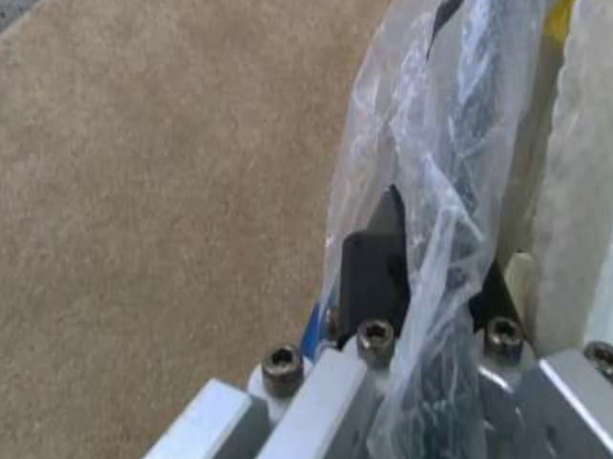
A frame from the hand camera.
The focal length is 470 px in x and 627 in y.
Query: From this vantage point, how far off is the spot at (316, 245) (cm)? A rough figure will do.
Result: 45 centimetres
Query: camera to the spot at (26, 97) longer than camera to the spot at (67, 329)?
Result: yes
Query: Measured from the camera, is the spot at (211, 295) farther than the spot at (38, 27)?
Result: no
Query: So how far away from us is the spot at (28, 219) in this picture (cm)? A rough figure will do.
Result: 42 centimetres
Query: Quick one: depth of the spot at (65, 305) (cm)? A rough figure will do.
Result: 40 centimetres
